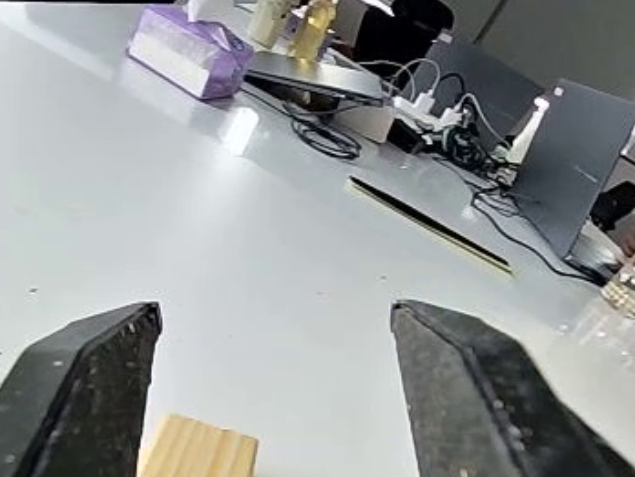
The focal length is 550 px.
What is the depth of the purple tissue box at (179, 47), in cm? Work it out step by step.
True span ≈ 12.4 cm
Opposite edges: (137, 28), (242, 76)
Span in pixels = √((242 - 137)² + (76 - 28)²) = 115 px
Distance = focal length × true span / span in pixels = 550 × 12.4 / 115 = 59.3 cm
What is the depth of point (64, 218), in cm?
28.6
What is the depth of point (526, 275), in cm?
67.0
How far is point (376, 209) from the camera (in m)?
0.592
